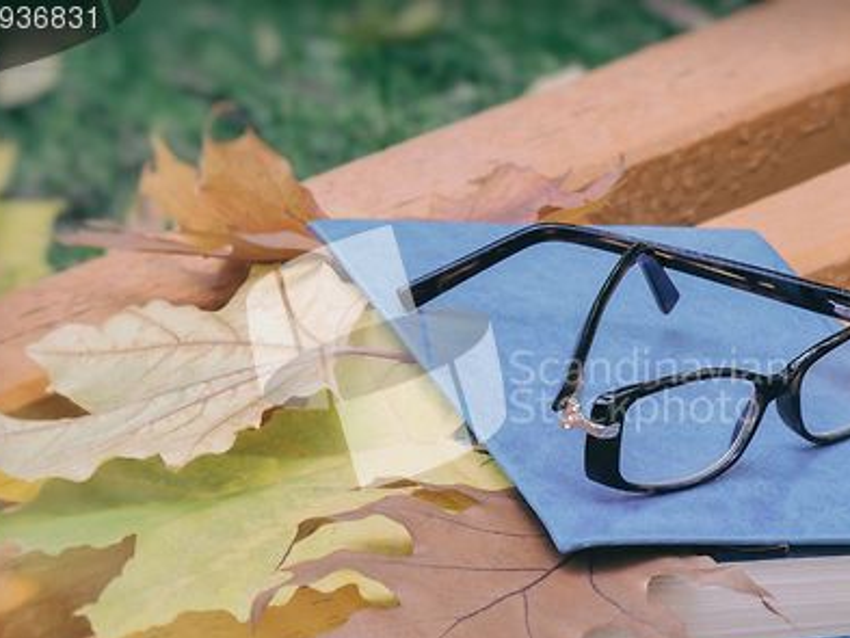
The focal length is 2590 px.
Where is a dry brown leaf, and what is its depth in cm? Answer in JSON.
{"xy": [500, 602], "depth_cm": 67.4}
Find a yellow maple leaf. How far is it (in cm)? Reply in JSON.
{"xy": [217, 206], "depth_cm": 81.7}
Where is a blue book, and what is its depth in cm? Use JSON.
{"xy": [768, 507], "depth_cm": 69.3}
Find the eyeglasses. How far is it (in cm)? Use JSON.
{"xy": [712, 396], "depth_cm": 73.1}
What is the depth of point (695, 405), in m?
0.727
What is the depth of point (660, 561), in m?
0.677
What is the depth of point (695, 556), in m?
0.677
